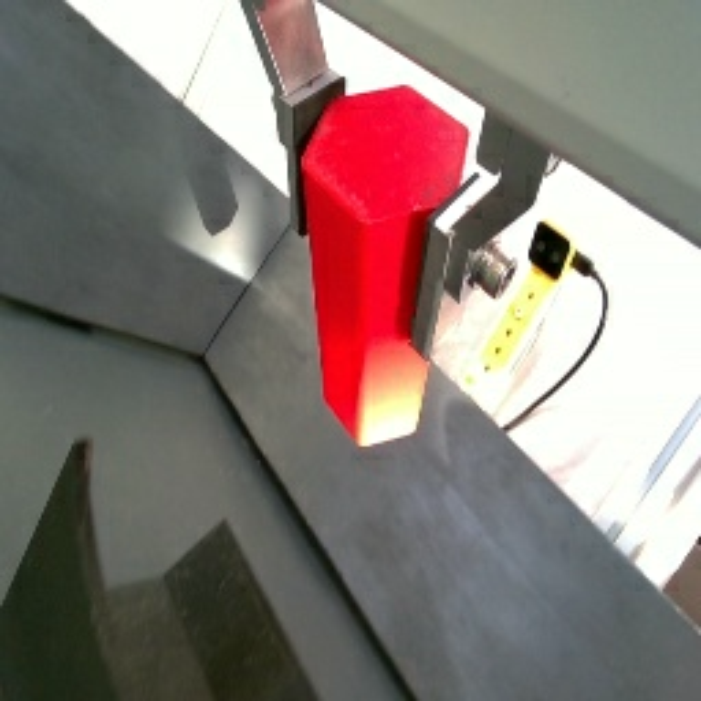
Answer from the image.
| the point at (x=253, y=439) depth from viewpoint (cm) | 40.9 |
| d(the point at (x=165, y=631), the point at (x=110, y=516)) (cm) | 6.8 |
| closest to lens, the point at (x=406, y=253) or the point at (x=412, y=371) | point at (x=406, y=253) |
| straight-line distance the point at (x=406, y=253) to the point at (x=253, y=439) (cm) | 32.1 |
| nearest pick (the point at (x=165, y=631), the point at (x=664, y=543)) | point at (x=165, y=631) |
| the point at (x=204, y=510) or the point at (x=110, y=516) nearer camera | point at (x=110, y=516) |
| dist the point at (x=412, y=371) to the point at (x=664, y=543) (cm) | 39.0 |
